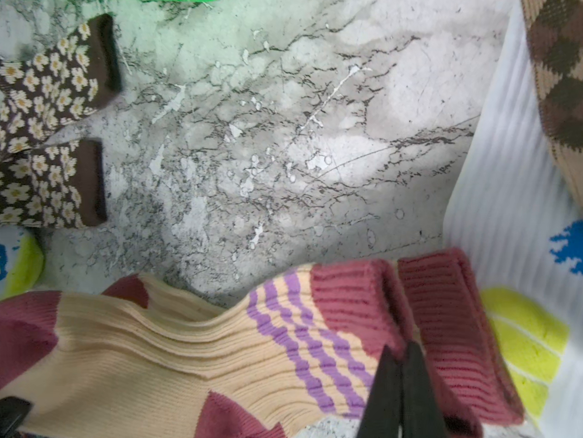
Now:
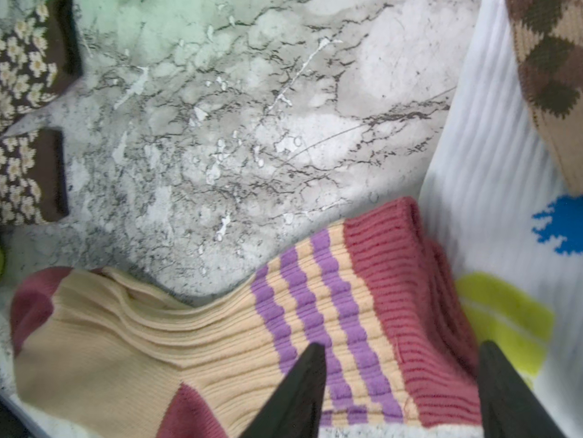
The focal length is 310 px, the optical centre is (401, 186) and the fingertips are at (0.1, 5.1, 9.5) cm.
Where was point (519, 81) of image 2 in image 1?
[539, 116]
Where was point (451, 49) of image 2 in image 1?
[475, 80]
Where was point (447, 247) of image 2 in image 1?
[471, 263]
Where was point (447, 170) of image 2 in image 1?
[472, 193]
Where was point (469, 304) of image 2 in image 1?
[492, 315]
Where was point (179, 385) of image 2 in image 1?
[208, 393]
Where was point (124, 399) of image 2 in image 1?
[150, 412]
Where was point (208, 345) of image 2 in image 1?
[228, 356]
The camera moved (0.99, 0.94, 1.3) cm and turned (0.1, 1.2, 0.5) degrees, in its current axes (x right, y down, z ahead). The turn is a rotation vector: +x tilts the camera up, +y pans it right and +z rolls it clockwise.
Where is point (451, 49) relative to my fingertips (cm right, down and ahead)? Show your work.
Same point in image 1: (475, 80)
Lens distortion: small
Corrected for the turn = (475, 80) rotated by (-0.1, -1.2, -0.5) degrees = (467, 80)
Disparity in y = 80 - 49 = 31 px
Pixels from centre = 80 - 186 = -106 px
Depth = (focal length · move down - pixels from centre · move ahead) / disparity = (310 · 0.94 - (-106) · 1.3) / 31 = (291.4 - (-137.8)) / 31 = 429.2 / 31 = 13.8 cm
Right of the camera ≈ 2.3 cm
Down from the camera ≈ -5.7 cm
Offset = (right, down, depth) - fingertips = (2.3, -5.7, 13.8) - (0.1, 5.1, 9.5) = (2.2, -10.8, 4.3) cm
Between the fingers? no
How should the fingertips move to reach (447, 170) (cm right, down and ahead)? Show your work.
Same point in image 1: (472, 193)
Lens distortion: small, but non-square pixels can throw off triangulation
Estimated depth ≈ 13.6 cm
Right of the camera = (x - centre x) · depth / focal length = (447 - 401) · 13.6 / 310 = 2.0 cm
Down from the camera = (y - centre y) · depth / focal length = (170 - 186) · 13.6 / 310 = -0.7 cm
Offset = (right, down, depth) - fingertips = (2.0, -0.7, 13.6) - (0.1, 5.1, 9.5) = (1.9, -5.8, 4.1) cm
Between the fingers? no
